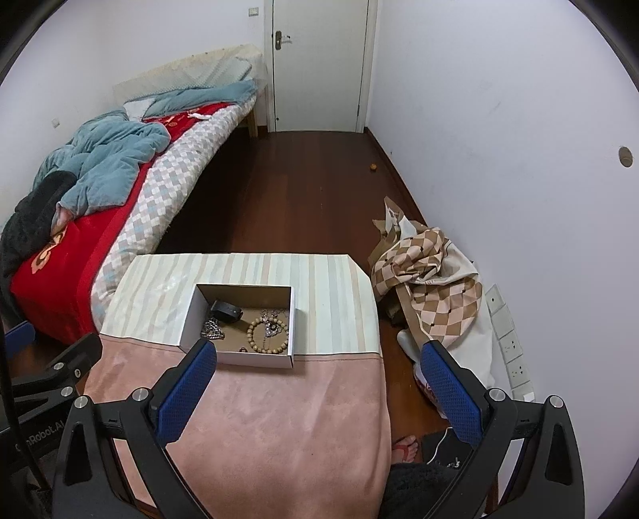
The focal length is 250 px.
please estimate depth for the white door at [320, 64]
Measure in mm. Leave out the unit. 1548
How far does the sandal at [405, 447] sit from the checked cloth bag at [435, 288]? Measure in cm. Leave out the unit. 53.7
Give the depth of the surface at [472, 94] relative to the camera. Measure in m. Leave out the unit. 0.612
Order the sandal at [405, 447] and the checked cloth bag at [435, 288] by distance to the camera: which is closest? sandal
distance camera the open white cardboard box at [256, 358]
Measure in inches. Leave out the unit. 13.2
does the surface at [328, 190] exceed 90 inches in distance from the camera No
